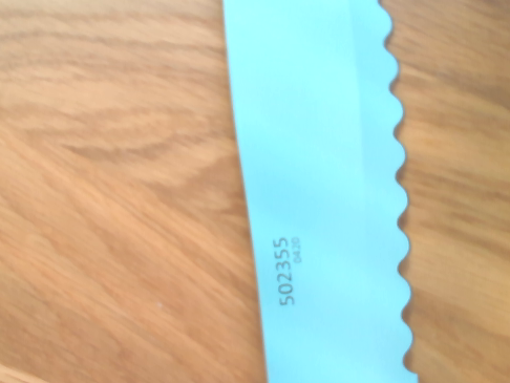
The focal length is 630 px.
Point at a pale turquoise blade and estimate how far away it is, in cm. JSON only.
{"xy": [325, 182], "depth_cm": 13.8}
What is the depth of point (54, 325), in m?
0.142
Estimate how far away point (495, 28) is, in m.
0.145
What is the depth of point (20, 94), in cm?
14.2
